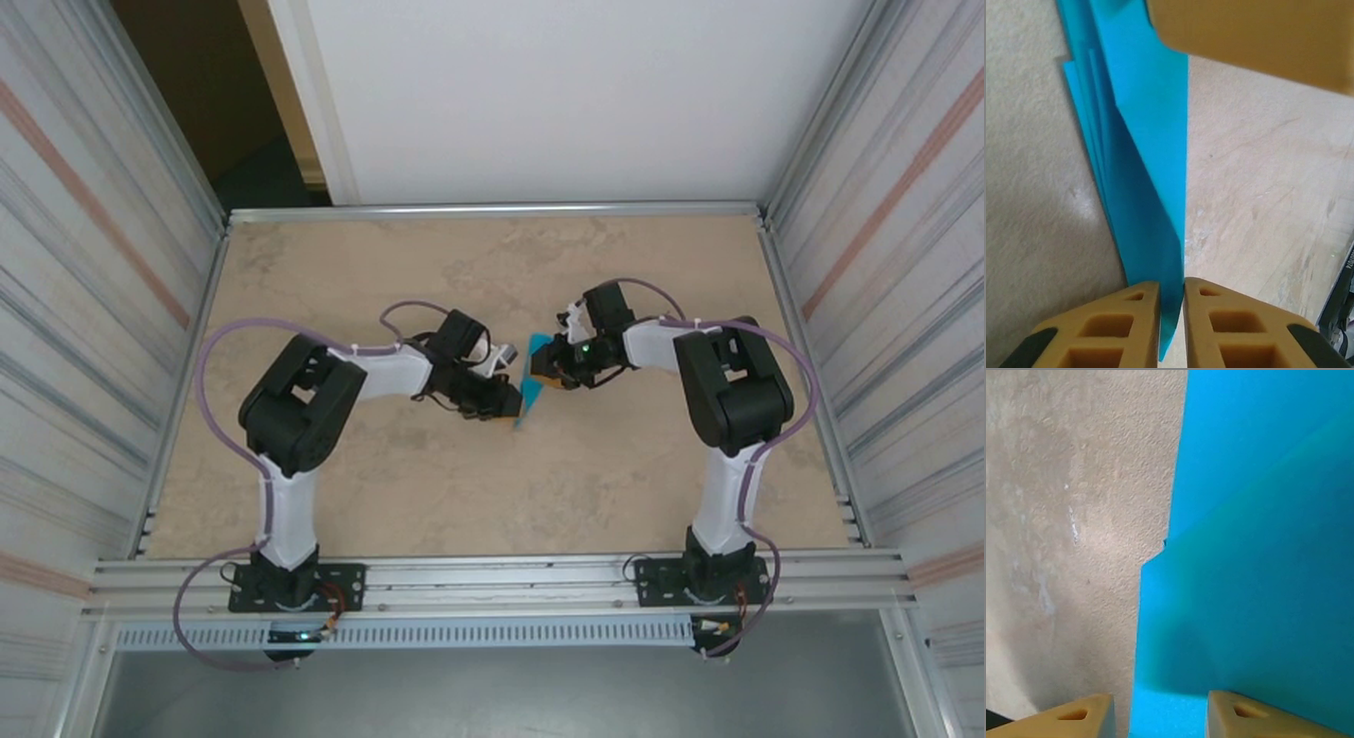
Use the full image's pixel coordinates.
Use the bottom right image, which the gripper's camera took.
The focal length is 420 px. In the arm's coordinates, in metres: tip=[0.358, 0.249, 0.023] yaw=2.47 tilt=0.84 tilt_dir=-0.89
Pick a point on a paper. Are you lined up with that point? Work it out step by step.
Paper: pixel (1333, 521)
Where the gripper would land if it went straight down: (1185, 697)
Offset right in the image ~ 0.030 m
Offset up in the image ~ 0.047 m
Image right, in the arm's axes = (cos(yaw), sin(yaw)) = (cos(2.47), sin(2.47)) = (-0.783, 0.622)
Image up, in the arm's axes = (-sin(yaw), cos(yaw)) = (-0.622, -0.783)
Move = offset right * image right + offset up * image up = 0.030 * (-0.783, 0.622) + 0.047 * (-0.622, -0.783) = (-0.053, -0.018) m
Target = tip + move = (0.358, 0.249) + (-0.053, -0.018) = (0.305, 0.231) m
Length of the move = sqrt((-0.053)**2 + (-0.018)**2) = 0.056 m
Lined up (within 0.02 m)? 0.056 >= 0.02, so no
